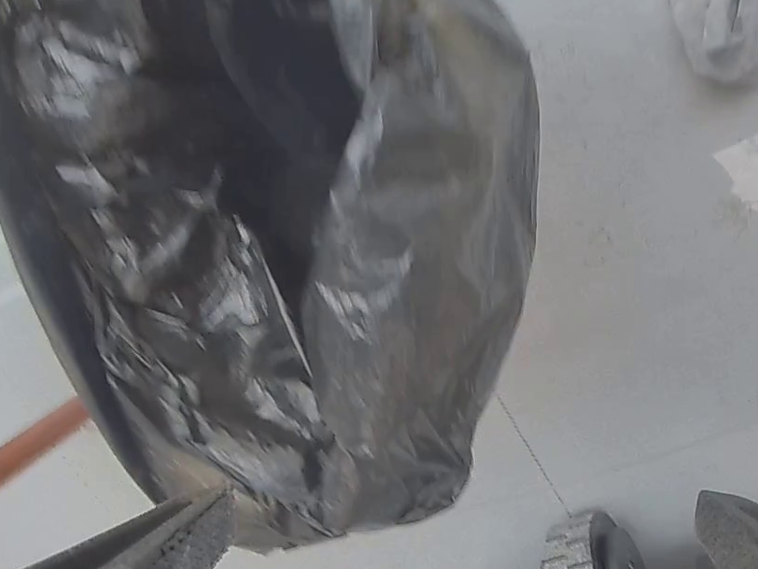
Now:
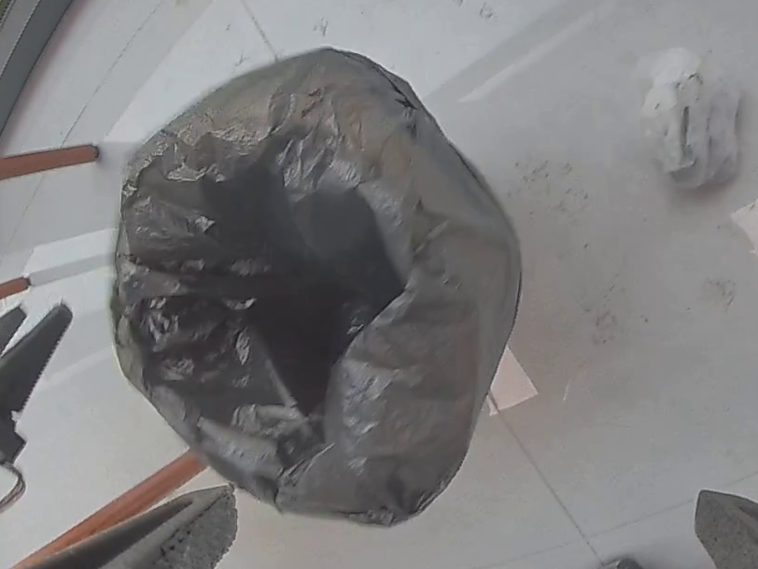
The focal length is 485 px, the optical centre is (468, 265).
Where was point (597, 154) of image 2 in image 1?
[608, 37]
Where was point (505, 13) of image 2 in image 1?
out of view
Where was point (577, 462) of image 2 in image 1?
[551, 402]
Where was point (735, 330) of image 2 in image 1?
[744, 260]
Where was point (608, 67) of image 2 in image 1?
out of view
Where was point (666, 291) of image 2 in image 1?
[673, 209]
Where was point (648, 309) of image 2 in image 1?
[650, 228]
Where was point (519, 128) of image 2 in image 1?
out of view
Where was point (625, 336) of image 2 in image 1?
[621, 258]
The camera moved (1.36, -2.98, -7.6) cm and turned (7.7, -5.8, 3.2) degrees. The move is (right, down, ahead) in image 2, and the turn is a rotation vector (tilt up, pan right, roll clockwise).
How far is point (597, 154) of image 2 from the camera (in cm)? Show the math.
Match in image 1: (608, 37)
Lens distortion: too large to triangulate
Depth by eye ≈ 40.1 cm
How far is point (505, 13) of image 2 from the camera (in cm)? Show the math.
Match in image 1: out of view, so can't triangulate
Depth by eye ≈ 38.9 cm
